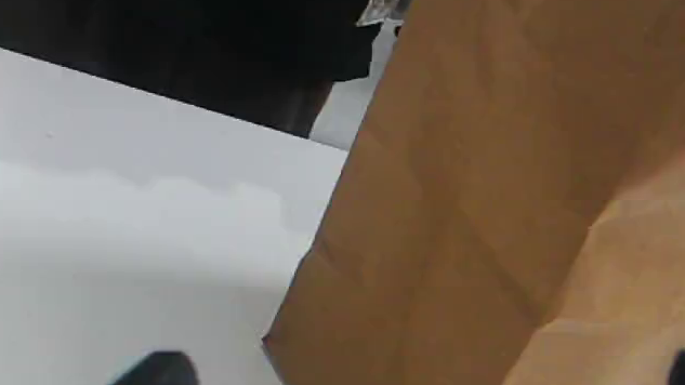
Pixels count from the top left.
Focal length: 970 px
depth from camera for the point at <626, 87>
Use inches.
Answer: 13.3 in.
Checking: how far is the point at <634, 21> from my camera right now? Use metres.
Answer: 0.339 m.
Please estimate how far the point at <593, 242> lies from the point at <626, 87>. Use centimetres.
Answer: 5.7 cm.
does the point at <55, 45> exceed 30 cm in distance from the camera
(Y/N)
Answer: Y.
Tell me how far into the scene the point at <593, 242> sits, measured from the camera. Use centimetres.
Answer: 34.7 cm.
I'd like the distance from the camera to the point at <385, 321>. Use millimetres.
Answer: 432 mm.
